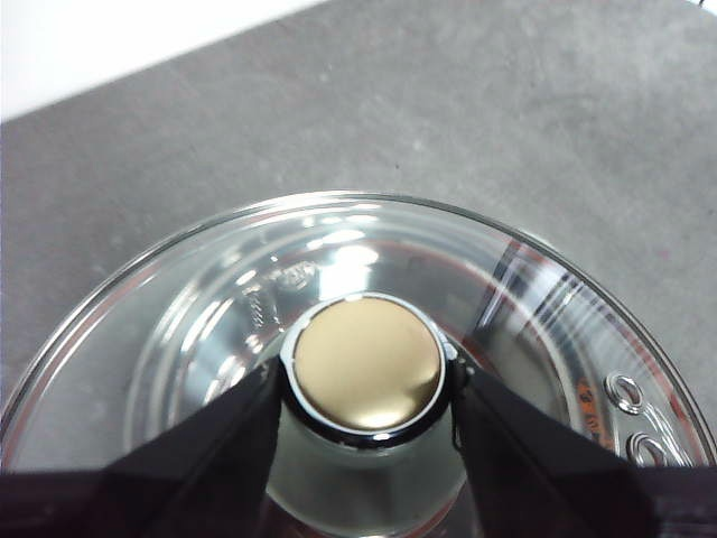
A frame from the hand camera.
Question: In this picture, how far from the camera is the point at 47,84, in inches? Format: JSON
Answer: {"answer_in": 21.2}

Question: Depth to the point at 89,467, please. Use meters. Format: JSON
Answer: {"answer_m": 0.189}

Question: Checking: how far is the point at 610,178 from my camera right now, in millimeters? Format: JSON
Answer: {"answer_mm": 544}

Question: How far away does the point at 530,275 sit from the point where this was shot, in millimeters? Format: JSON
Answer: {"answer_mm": 222}

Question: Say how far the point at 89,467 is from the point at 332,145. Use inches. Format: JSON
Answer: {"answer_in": 16.3}

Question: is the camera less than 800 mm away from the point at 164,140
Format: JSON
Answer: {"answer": true}

